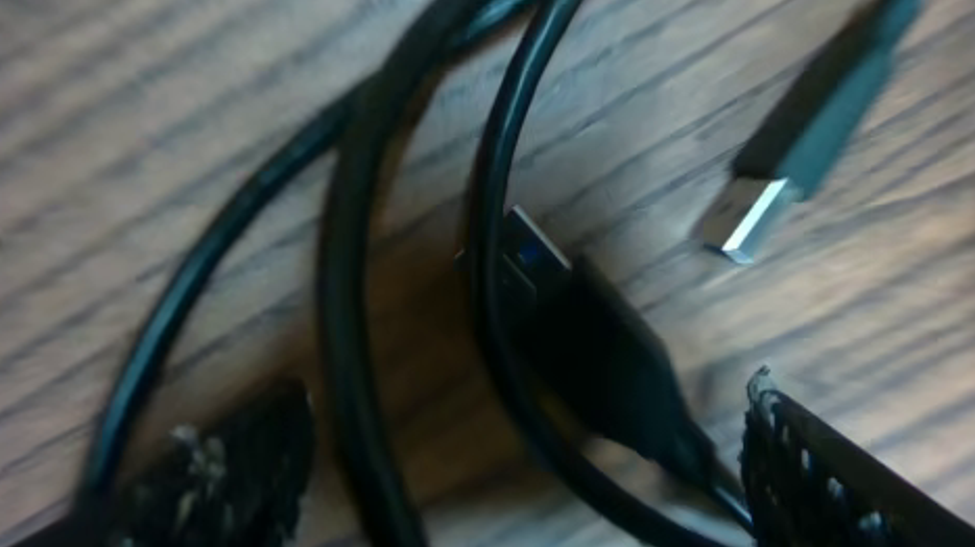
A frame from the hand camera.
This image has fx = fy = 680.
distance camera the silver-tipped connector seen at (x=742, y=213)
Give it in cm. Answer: 10.4cm
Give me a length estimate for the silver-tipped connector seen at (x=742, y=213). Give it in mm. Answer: 13mm
